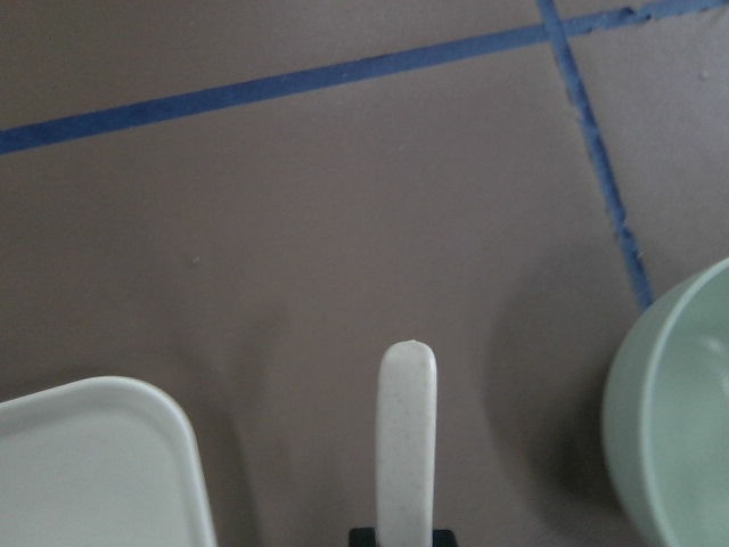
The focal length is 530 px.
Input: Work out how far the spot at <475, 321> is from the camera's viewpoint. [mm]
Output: Depth: 238 mm.
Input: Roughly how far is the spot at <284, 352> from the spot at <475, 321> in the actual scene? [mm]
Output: 86 mm
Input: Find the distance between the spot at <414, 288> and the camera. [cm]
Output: The camera is 23.5 cm from the spot at <414, 288>.
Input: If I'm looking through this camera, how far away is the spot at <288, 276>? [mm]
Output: 225 mm or so.
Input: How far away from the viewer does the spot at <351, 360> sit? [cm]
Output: Somewhere near 22.5 cm.
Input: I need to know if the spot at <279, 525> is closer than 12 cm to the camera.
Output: No.
